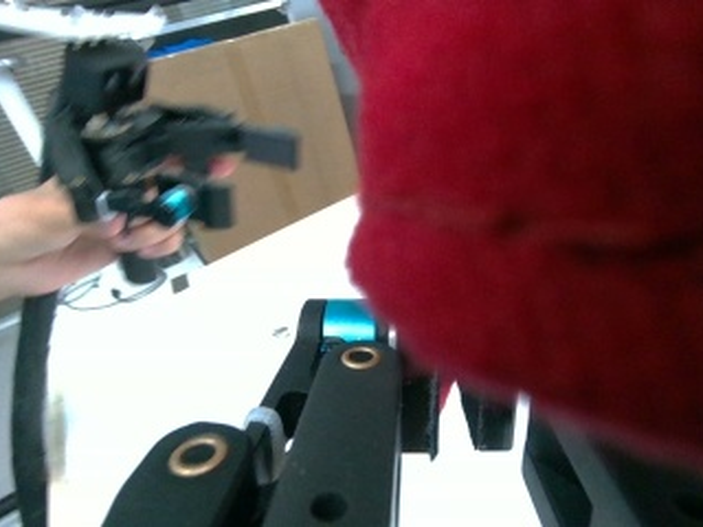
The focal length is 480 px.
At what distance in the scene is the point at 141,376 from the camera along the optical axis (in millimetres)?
419

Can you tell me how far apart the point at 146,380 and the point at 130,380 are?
0.057 feet

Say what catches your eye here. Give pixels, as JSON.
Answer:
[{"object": "red cap", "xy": [627, 220]}]

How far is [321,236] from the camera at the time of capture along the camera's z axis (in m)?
0.573

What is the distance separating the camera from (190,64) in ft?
5.331

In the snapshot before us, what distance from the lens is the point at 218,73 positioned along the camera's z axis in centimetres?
167.2

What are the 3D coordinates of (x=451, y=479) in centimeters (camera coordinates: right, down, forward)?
(5.1, 11.0, 23.9)

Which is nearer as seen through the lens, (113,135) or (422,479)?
(422,479)

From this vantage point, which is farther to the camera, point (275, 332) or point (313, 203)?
point (313, 203)

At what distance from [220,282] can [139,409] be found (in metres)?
0.188

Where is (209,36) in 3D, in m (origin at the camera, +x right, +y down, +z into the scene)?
(-0.562, -0.909, 1.946)

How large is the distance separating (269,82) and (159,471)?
1.845 metres

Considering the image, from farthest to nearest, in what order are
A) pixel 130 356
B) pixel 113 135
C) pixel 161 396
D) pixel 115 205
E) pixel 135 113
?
pixel 130 356 → pixel 161 396 → pixel 135 113 → pixel 113 135 → pixel 115 205

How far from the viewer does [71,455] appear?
1.159 ft

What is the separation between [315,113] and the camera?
1865 millimetres

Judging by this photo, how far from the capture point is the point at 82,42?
264 millimetres

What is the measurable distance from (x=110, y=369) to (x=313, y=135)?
5.135 ft

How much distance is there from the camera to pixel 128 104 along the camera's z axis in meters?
0.296
